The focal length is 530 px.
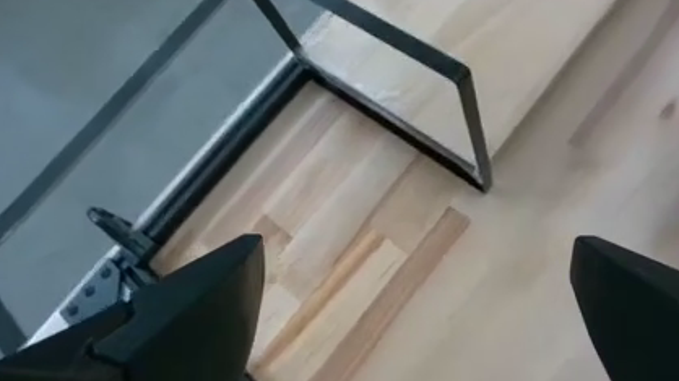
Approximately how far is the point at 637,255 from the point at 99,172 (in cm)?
178.8

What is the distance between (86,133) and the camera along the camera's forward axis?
1763 millimetres

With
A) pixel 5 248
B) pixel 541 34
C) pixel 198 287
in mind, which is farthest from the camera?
pixel 5 248

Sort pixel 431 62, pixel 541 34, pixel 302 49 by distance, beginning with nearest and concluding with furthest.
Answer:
pixel 431 62, pixel 541 34, pixel 302 49

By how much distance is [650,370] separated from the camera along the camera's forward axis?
0.261 ft

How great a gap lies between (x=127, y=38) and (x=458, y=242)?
177.3 cm

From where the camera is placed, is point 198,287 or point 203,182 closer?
point 198,287

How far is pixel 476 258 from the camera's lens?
0.400 metres

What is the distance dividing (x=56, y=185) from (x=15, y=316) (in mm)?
408

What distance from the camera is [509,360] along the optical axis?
370mm

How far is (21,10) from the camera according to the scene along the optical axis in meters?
2.096

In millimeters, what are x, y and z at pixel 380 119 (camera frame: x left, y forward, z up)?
(-37, 459, 63)

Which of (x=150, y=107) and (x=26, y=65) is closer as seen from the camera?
(x=150, y=107)

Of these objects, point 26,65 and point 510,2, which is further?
point 26,65

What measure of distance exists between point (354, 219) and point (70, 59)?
1.835 metres

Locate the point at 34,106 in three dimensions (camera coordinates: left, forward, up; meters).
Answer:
(1.064, 1.885, 0.297)

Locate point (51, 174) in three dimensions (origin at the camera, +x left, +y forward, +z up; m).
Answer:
(0.931, 1.752, 0.054)

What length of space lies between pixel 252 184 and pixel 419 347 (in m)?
0.205

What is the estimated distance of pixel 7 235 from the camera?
5.626ft

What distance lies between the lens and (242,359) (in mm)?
97

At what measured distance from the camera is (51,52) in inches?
77.18

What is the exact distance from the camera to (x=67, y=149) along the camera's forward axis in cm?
176.8

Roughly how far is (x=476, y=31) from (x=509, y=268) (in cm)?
19.0
